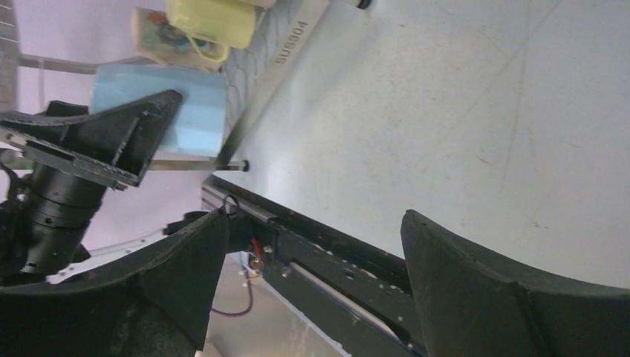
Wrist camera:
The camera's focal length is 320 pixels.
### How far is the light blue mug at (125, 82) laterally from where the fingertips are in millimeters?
163 mm left.

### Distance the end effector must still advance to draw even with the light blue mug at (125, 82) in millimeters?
156 mm.

